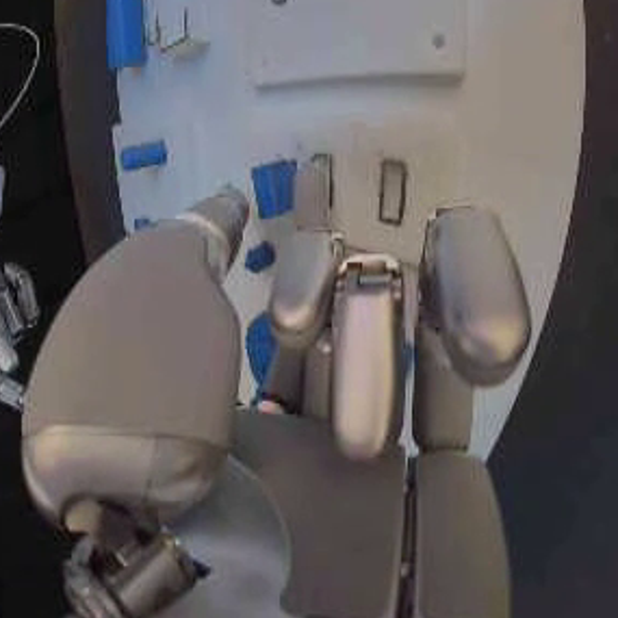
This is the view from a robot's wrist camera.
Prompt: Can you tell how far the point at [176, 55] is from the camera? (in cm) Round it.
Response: 17

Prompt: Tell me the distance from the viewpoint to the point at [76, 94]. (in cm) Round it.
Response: 30

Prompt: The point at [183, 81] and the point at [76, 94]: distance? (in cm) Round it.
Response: 32

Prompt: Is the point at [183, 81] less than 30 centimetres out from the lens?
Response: Yes.

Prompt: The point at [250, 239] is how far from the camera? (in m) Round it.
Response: 0.20

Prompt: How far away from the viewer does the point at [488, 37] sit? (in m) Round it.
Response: 0.08

